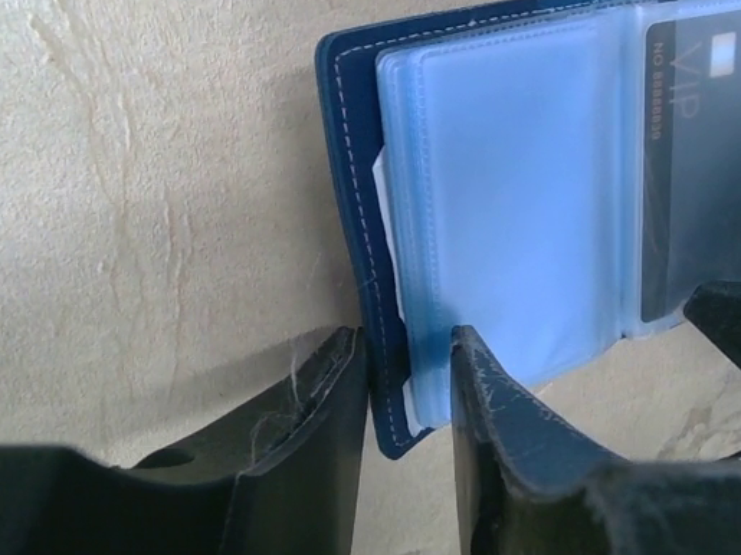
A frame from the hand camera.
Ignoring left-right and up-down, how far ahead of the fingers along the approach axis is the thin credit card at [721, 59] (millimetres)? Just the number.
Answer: 63
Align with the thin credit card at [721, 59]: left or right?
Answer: right
